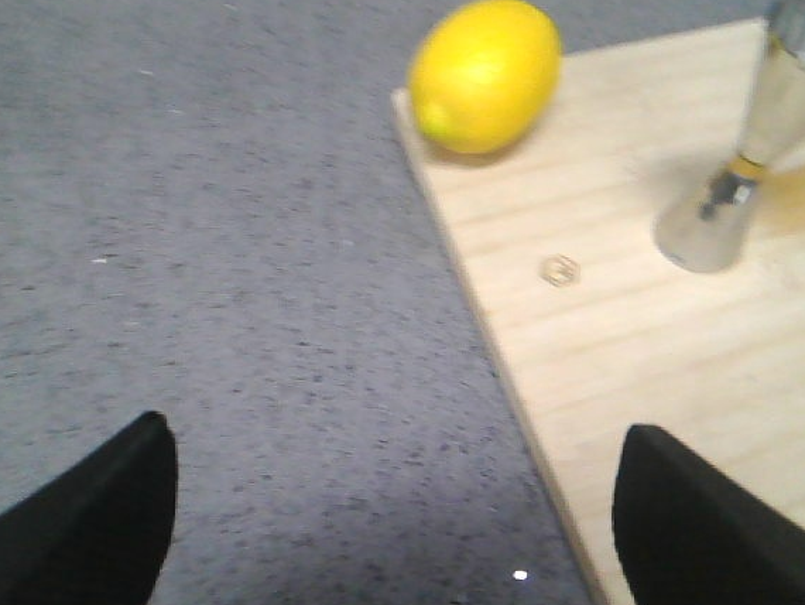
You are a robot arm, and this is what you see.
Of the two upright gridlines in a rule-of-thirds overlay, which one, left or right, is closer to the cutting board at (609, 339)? right
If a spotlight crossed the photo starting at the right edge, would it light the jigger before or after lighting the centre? before
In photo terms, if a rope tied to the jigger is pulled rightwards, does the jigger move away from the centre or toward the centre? away from the centre
